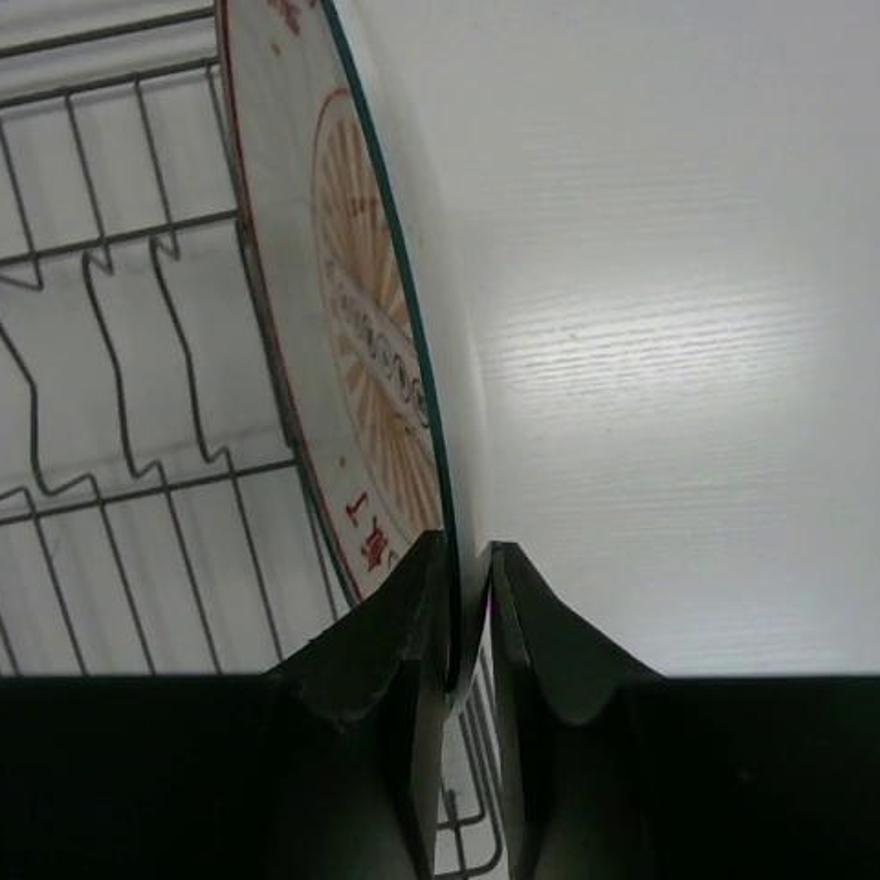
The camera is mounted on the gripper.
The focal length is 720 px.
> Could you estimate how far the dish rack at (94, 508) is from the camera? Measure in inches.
Roughly 13.4 inches.
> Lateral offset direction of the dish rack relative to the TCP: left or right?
Left.
